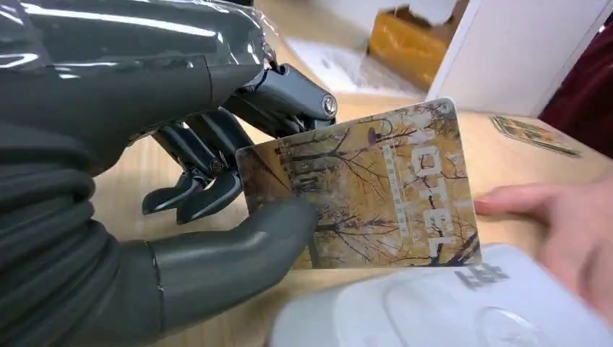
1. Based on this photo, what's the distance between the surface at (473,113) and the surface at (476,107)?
My estimate is 1.4 centimetres.
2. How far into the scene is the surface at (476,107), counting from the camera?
The depth is 42.0 centimetres.
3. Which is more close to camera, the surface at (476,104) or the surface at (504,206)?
Pretty sure it's the surface at (504,206).
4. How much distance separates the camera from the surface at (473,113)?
41.4 centimetres from the camera.
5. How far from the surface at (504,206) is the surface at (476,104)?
About 23.4 centimetres apart.
